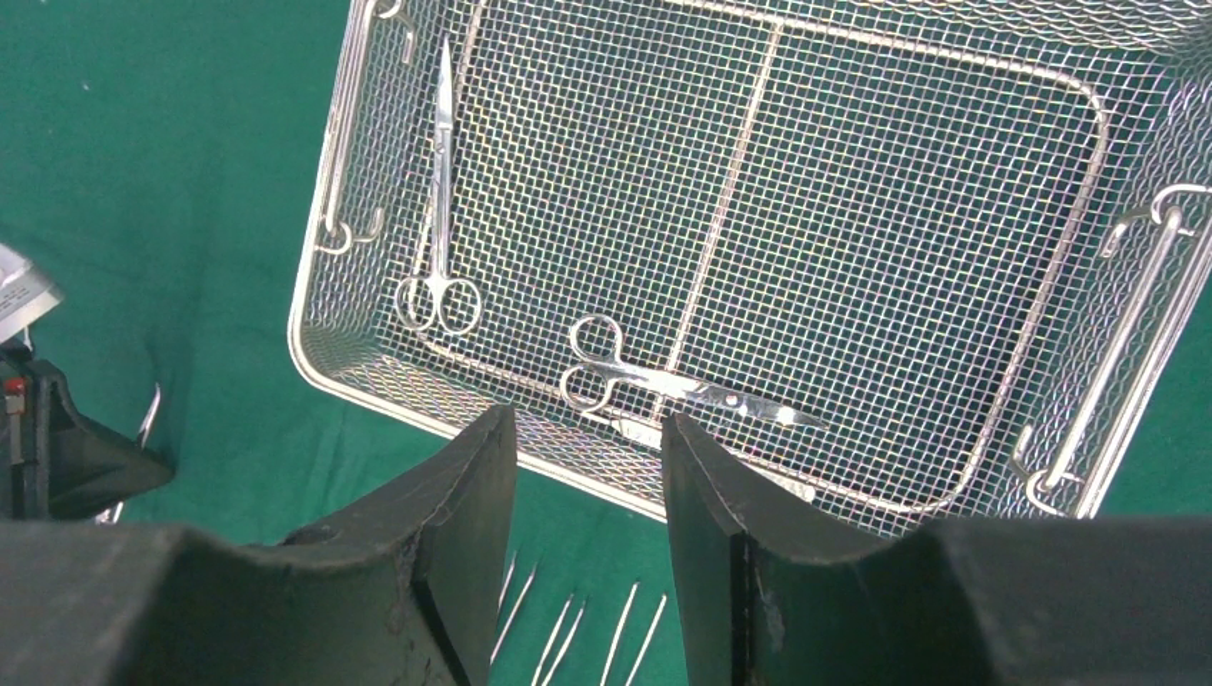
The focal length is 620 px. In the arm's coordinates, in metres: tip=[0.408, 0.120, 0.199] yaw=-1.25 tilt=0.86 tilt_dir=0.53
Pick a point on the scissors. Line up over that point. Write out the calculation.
Scissors: at (662, 382)
Spot straight below the gripper: (671, 371)
Gap right in the image ≈ -0.004 m
Gap up in the image ≈ -0.006 m
Image right, in the arm's axes = (cos(yaw), sin(yaw)) = (cos(-1.25), sin(-1.25)) = (0.315, -0.949)
Image up, in the arm's axes = (-sin(yaw), cos(yaw)) = (0.949, 0.315)
Move = gap right * image right + gap up * image up = -0.004 * (0.315, -0.949) + (-0.006) * (0.949, 0.315) = (-0.007, 0.002) m
New position = tip + move = (0.408, 0.120) + (-0.007, 0.002) = (0.401, 0.122) m
Distance to move = sqrt((-0.007)^2 + 0.002^2) = 0.007 m
Lined up already (within 0.02 m)? 0.007 < 0.02, so yes
